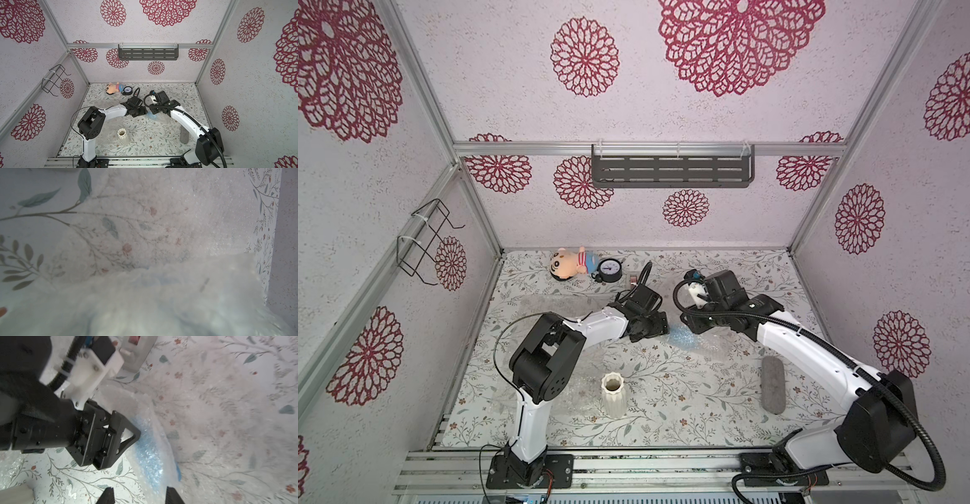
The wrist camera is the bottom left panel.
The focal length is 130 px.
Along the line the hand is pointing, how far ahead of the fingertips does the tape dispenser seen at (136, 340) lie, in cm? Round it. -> 25
